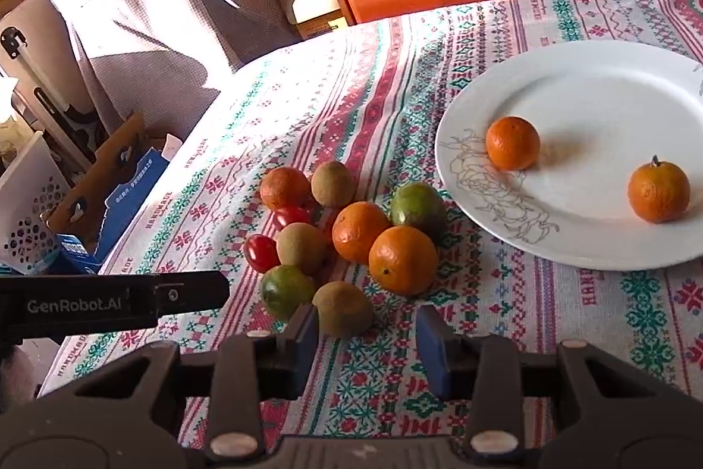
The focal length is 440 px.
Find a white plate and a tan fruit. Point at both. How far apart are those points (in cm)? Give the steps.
White plate: at (605, 106), depth ~ 24.6 cm
Tan fruit: at (301, 243), depth ~ 23.3 cm
Offset in the image plane ~ 20.4 cm
Depth offset = 24.6 - 23.3 = 1.3 cm
Total distance = sqrt(offset in the image plane**2 + depth offset**2) = sqrt(20.4**2 + 1.3**2) = 20.4 cm
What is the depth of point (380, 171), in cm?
28.3
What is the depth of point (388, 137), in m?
0.30
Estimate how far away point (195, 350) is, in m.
0.23
